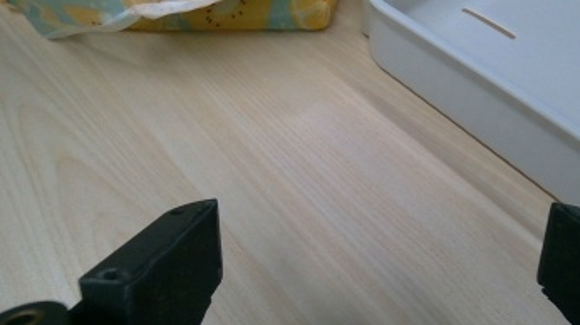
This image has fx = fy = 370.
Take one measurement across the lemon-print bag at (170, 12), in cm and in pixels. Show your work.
Real size ~ 14.9 cm
Endpoints: (22, 12), (331, 12)
Size in the image = 331 - 22 = 309 px
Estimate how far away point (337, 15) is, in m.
0.205
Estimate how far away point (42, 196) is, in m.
0.154
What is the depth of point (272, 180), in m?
0.157
